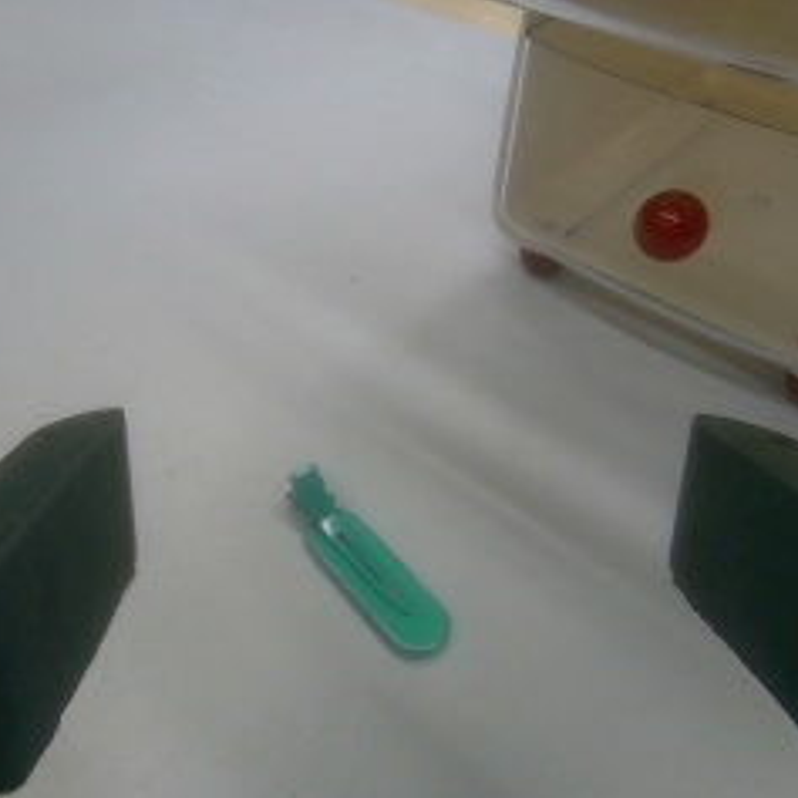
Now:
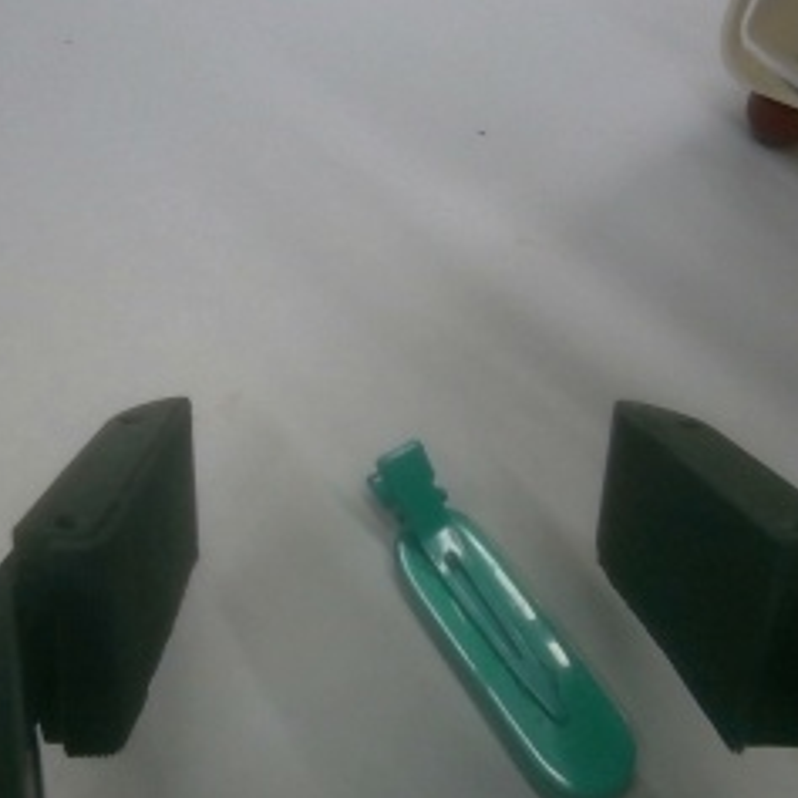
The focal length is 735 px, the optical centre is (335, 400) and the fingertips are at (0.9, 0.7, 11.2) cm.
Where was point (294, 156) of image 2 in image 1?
[221, 297]
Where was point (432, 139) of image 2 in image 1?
[315, 282]
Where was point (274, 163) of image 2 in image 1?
[207, 302]
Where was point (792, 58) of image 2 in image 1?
[536, 225]
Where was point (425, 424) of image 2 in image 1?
[321, 460]
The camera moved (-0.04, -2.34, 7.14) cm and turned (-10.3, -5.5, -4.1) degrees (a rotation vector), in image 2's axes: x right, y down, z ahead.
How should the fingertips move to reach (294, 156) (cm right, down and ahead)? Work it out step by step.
Same point in image 1: (221, 297)
Lens distortion: small
Corrected for the turn = (221, 297) rotated by (10.3, 5.5, 4.1) degrees = (302, 153)
Shift in x = 302 - 294 = 8 px, too small to triangulate
Depth by eye ~ 17.3 cm
Right of the camera = (x - centre x) * depth / focal length = (294 - 335) * 17.3 / 735 = -1.0 cm
Down from the camera = (y - centre y) * depth / focal length = (156 - 400) * 17.3 / 735 = -5.7 cm
Offset = (right, down, depth) - fingertips = (-1.0, -5.7, 17.3) - (0.9, 0.7, 11.2) = (-1.9, -6.4, 6.1) cm
Between the fingers? no
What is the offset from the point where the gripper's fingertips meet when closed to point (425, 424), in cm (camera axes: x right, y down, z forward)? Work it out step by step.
Same point in image 1: (321, 460)
Lens distortion: small
Corrected for the turn = (321, 460) rotated by (10.3, 5.5, 4.1) degrees = (392, 329)
Shift in y = 329 - 424 = -95 px
Pixels from centre = 329 - 400 = -71 px
Depth = (focal length * move down - pixels from centre * move ahead) / shift = (735 * (-2.34) - (-71) * 7.14) / (-95) = (-1719.9 - (-506.94)) / (-95) = -1212.96 / (-95) = 12.8 cm
Right of the camera = (x - centre x) * depth / focal length = (425 - 335) * 12.8 / 735 = 1.6 cm
Down from the camera = (y - centre y) * depth / focal length = (424 - 400) * 12.8 / 735 = 0.4 cm
Offset = (right, down, depth) - fingertips = (1.6, 0.4, 12.8) - (0.9, 0.7, 11.2) = (0.7, -0.3, 1.6) cm
Between the fingers? maybe
